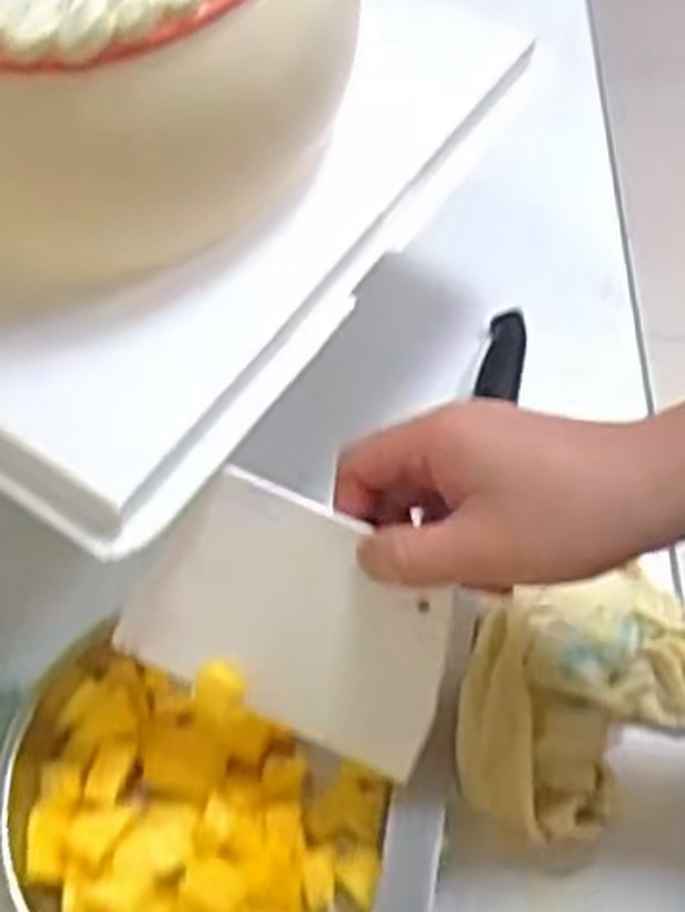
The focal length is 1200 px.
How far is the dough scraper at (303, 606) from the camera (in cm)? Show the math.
Edge pixels: (134, 584), (433, 727)
Real size ≈ 13.7 cm
Size in pixels = √((433 - 134)² + (727 - 584)²) = 331 px
Distance = focal length × real size / size in pixels = 1200 × 13.7 / 331 = 49.7 cm
